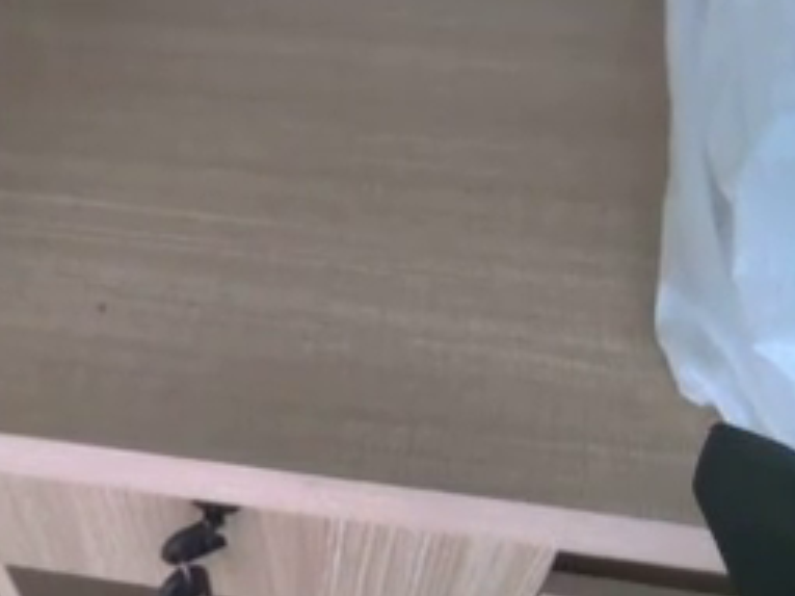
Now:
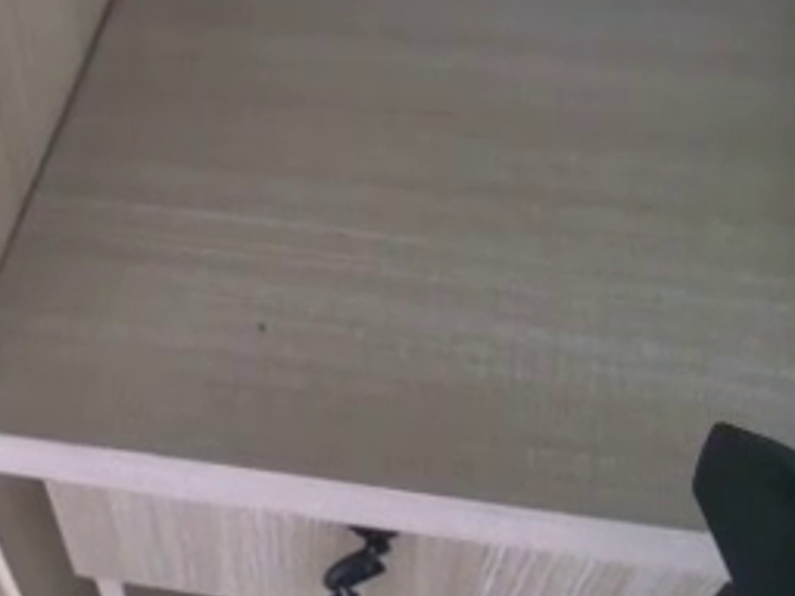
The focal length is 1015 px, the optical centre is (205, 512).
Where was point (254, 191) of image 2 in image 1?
[107, 177]
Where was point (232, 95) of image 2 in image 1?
[95, 84]
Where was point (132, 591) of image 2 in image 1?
[15, 573]
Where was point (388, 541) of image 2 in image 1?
[225, 515]
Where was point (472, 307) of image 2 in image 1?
[309, 286]
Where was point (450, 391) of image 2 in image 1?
[280, 367]
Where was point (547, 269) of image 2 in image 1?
[386, 249]
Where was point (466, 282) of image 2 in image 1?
[305, 262]
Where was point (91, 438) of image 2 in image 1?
out of view
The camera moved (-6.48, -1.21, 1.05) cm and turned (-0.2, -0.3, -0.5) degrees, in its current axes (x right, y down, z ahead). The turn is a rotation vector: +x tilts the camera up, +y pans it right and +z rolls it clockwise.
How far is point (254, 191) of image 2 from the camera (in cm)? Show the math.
In image 1: (107, 177)
Lens distortion: small
Corrected for the turn = (107, 177) rotated by (0.2, 0.3, 0.5) degrees = (115, 172)
Parallax in x = 115 − 254 = -139 px
Pixels from centre = 115 − 205 = -90 px
Depth = (focal length × move right − pixels from centre × move ahead) / parallax = (1015 × (-6.48) − (-90) × 1.05) / (-139) = (-6577.2 − (-94.5)) / (-139) = -6482.7 / (-139) = 46.6 cm
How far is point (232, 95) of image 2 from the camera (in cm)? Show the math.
In image 1: (95, 84)
Lens distortion: small
Corrected for the turn = (95, 84) rotated by (0.2, 0.3, 0.5) degrees = (104, 79)
Parallax in x = 104 − 232 = -128 px
Pixels from centre = 104 − 205 = -101 px
Depth = (focal length × move right − pixels from centre × move ahead) / parallax = (1015 × (-6.48) − (-101) × 1.05) / (-128) = (-6577.2 − (-106.05)) / (-128) = -6471.15 / (-128) = 50.6 cm
